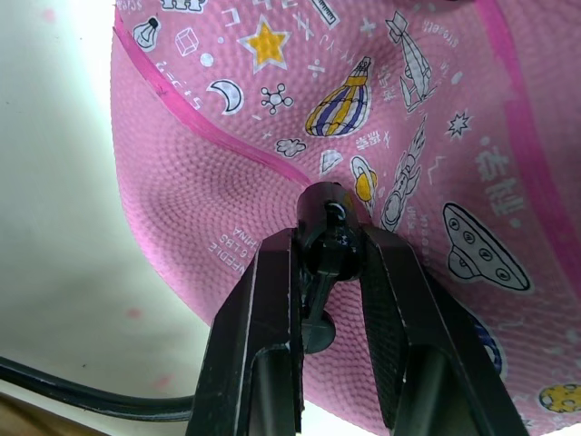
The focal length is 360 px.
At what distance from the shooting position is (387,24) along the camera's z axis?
0.253 feet

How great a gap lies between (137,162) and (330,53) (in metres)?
0.06

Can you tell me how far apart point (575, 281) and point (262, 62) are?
7.3 cm

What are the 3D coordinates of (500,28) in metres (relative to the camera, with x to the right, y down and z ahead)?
(0.037, -0.033, 0.061)

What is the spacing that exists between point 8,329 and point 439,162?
0.583 ft

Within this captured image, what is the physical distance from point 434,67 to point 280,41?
0.03m

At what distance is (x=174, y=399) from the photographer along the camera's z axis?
15.8cm

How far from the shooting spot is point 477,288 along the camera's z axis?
0.235ft

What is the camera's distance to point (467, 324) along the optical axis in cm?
6.1

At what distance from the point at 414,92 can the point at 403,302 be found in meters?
0.05

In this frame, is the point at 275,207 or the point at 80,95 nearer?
the point at 275,207

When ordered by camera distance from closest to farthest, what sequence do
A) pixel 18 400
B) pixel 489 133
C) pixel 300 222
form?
pixel 489 133 < pixel 300 222 < pixel 18 400

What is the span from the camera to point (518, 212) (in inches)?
2.44

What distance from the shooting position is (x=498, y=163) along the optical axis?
6.3cm

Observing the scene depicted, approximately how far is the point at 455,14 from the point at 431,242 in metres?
0.05

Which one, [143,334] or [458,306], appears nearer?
[458,306]

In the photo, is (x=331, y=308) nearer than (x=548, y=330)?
No

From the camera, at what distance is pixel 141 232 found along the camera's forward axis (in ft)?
0.35

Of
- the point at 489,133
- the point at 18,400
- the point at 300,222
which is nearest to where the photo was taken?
the point at 489,133

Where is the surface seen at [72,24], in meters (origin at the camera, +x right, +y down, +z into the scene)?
(-0.094, -0.082, 0.150)

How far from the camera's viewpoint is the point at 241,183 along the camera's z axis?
10.4 centimetres

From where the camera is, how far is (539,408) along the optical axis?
0.07 metres

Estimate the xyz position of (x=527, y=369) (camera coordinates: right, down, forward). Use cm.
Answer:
(4.7, 3.1, 6.9)
